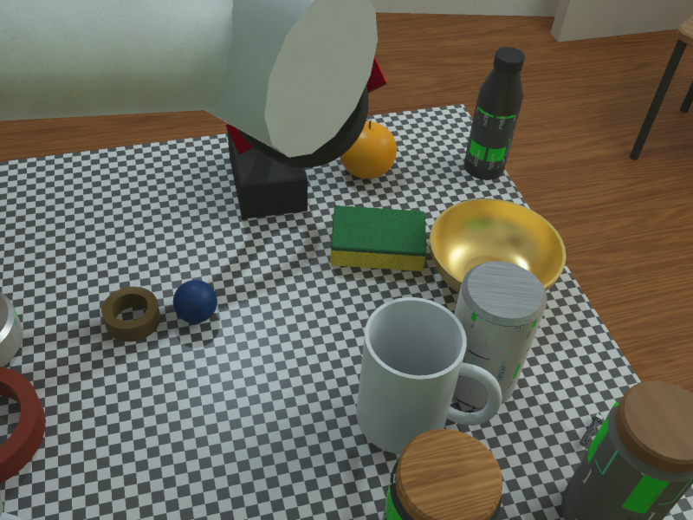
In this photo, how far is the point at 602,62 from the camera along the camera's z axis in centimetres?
282.7

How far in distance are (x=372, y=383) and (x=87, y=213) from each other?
1.288 feet

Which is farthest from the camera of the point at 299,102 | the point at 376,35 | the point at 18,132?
the point at 18,132

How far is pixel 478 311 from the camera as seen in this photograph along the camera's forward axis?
55.4 cm

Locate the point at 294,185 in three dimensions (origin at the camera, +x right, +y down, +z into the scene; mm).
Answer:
(-54, -77, 761)

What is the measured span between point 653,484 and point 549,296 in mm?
281

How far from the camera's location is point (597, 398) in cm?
64.9

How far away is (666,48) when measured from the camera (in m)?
2.921

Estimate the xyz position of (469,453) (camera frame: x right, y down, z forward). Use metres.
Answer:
(0.080, 0.125, 0.478)

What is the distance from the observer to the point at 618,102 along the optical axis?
2.647 m

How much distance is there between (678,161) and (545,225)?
194.0 cm

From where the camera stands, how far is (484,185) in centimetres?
83.7

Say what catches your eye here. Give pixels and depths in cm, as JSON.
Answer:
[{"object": "bottle", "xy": [495, 116], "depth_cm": 78.1}, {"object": "bowl", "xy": [495, 240], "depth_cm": 76.3}]

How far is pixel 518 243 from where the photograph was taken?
0.756 metres

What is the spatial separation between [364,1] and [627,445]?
32.2 cm

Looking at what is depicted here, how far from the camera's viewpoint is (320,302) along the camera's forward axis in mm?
709

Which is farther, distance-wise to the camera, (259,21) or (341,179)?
(341,179)

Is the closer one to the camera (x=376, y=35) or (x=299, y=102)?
(x=299, y=102)
